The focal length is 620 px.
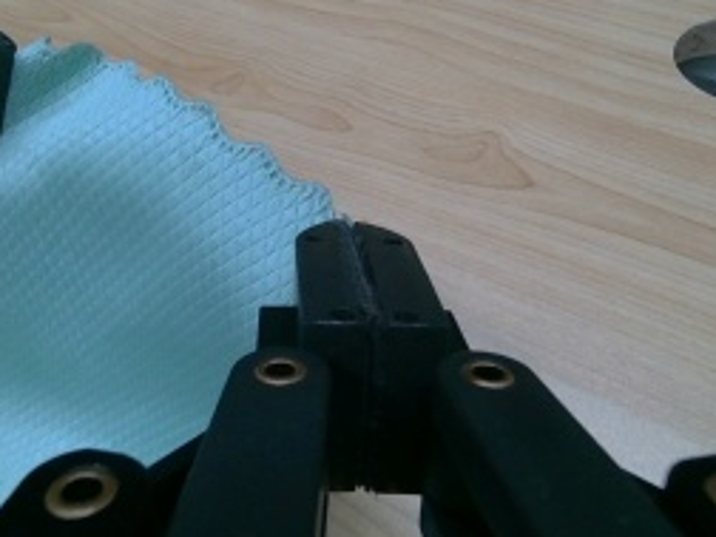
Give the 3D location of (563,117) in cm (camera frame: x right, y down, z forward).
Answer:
(7.2, -5.3, 22.4)

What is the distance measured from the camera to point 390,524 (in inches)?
6.01

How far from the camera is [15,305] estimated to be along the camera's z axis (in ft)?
0.504

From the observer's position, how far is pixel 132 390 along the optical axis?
0.156m

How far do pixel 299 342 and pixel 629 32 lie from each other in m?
0.224

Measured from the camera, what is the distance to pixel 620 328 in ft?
0.584

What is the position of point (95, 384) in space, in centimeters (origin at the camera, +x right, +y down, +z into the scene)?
(-7.0, 3.1, 15.9)

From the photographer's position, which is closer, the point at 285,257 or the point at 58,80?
the point at 285,257

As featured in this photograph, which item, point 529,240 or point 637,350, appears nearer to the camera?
point 637,350

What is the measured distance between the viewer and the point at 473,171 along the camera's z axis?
8.38 inches

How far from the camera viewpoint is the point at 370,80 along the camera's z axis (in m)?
0.242

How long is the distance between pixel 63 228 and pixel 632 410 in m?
0.148

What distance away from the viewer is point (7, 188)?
13.5 cm

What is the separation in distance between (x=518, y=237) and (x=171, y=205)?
0.114 m

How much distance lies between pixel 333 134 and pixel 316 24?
0.069 metres

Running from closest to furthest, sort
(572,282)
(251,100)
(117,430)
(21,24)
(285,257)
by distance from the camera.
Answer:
(285,257), (117,430), (572,282), (251,100), (21,24)

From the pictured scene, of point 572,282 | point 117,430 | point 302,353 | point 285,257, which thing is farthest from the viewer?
point 572,282

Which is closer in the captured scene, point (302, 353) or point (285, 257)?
point (302, 353)

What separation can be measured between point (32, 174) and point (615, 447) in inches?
6.08

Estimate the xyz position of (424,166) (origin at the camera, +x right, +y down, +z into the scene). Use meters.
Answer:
(0.022, -0.035, 0.216)

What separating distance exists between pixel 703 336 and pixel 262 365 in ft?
0.478

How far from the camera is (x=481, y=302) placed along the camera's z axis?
0.608 ft

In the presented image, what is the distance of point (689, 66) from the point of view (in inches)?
9.72
